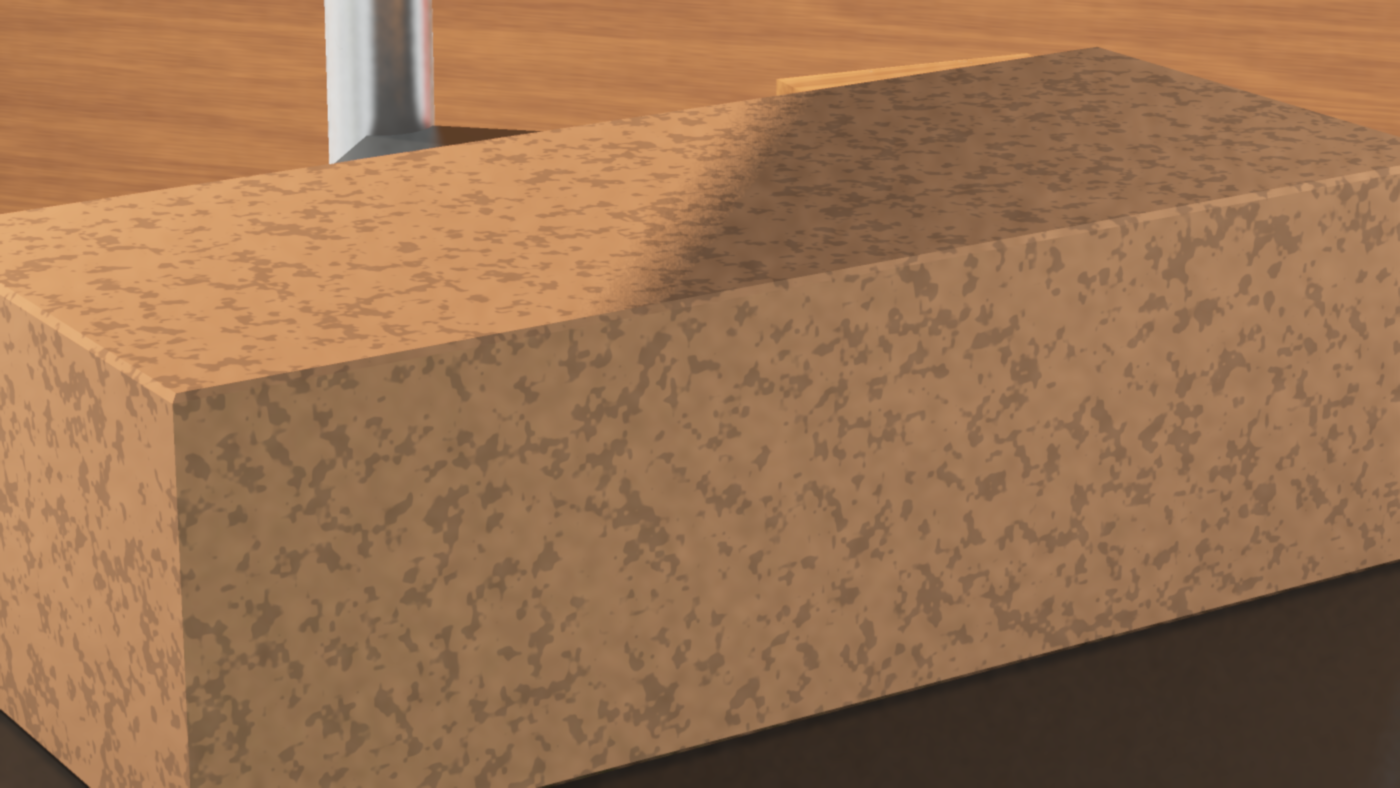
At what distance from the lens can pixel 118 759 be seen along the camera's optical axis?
1.287ft

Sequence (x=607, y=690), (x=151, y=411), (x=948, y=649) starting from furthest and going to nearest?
(x=948, y=649) → (x=607, y=690) → (x=151, y=411)

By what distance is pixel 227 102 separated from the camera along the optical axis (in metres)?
3.822

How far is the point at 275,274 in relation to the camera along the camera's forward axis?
404 millimetres

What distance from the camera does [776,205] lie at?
0.433 metres

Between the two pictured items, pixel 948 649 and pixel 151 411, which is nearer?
pixel 151 411

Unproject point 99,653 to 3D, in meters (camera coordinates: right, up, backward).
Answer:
(-0.067, -0.029, -0.392)

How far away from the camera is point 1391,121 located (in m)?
3.449

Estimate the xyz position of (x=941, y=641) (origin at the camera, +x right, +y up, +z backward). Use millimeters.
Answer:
(30, -30, -430)

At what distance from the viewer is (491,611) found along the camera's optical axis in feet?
1.284

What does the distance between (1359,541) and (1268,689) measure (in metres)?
0.042

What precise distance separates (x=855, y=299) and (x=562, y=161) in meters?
0.060

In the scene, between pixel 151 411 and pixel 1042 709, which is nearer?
pixel 151 411

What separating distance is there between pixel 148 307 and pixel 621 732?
0.240 feet

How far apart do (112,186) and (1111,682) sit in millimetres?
3544

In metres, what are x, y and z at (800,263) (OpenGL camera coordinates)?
(0.012, 0.015, -0.409)

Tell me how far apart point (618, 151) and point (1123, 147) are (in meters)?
0.066

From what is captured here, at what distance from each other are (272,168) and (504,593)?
11.410 feet

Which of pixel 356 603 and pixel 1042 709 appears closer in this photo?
pixel 356 603

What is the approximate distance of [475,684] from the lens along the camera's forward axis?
0.393 metres

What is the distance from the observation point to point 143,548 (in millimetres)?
375

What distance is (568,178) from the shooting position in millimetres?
444

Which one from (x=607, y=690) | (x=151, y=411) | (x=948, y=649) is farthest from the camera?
(x=948, y=649)
